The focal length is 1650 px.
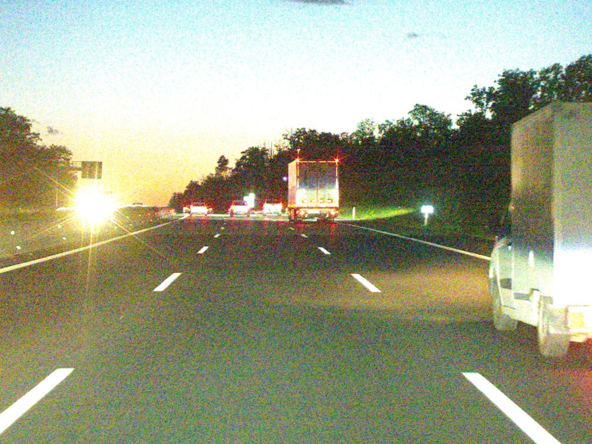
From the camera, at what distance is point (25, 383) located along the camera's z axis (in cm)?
1306

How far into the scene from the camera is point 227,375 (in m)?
13.9

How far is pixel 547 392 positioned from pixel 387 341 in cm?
447

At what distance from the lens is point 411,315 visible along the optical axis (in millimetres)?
20634

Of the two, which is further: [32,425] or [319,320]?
[319,320]

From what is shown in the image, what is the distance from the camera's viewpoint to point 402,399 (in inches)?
478

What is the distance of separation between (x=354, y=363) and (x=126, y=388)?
2.71 metres

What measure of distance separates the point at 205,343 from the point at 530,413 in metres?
5.92

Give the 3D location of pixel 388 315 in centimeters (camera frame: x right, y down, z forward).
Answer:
(118, 118, 2090)

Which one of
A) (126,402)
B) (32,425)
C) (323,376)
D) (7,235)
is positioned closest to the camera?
(32,425)

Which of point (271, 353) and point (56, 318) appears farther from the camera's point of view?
point (56, 318)

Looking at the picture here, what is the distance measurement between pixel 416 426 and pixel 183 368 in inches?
154

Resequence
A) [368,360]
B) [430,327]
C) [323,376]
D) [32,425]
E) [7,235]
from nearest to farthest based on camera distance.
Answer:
[32,425] < [323,376] < [368,360] < [430,327] < [7,235]

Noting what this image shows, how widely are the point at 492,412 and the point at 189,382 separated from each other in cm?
297

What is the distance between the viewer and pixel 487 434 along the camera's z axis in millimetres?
10430

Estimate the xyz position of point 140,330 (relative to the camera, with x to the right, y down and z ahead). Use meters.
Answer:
(-1.72, 1.19, 18.13)

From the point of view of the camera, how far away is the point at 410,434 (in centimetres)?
1044

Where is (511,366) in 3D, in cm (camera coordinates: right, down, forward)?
(197, 131, 1507)

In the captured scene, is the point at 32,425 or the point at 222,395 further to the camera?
the point at 222,395

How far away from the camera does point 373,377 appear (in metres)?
14.0

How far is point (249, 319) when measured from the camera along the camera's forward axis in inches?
779

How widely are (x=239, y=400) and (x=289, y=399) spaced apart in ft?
1.36

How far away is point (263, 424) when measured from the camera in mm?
10972
